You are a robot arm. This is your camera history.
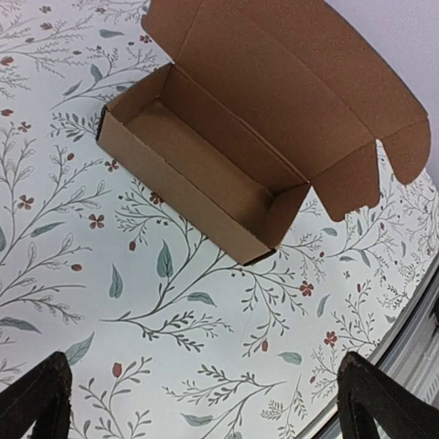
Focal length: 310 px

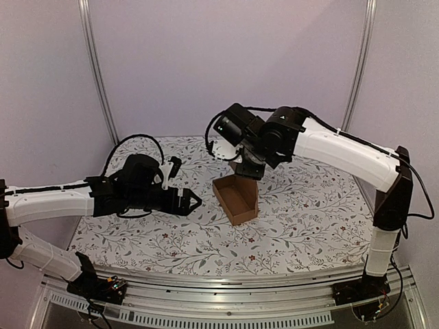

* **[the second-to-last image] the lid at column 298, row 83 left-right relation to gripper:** right
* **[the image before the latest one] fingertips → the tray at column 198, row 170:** 23.1 centimetres
